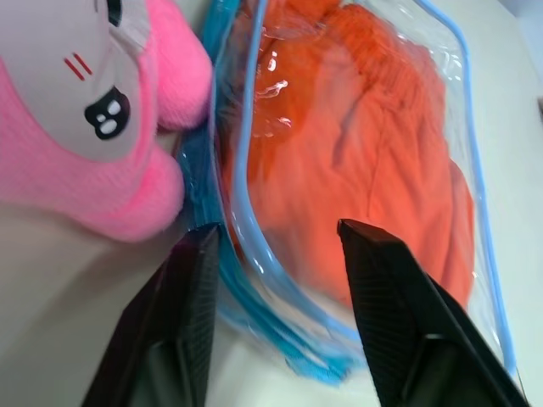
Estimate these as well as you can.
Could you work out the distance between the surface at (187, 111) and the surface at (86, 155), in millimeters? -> They're about 54 millimeters apart.
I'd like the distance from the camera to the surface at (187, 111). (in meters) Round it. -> That's 0.12 meters.
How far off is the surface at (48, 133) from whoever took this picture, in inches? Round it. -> Around 3 inches.
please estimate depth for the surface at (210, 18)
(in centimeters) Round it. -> Roughly 16 centimeters.
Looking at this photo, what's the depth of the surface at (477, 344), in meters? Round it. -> I'd say 0.06 meters.
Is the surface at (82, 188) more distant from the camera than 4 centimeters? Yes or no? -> Yes
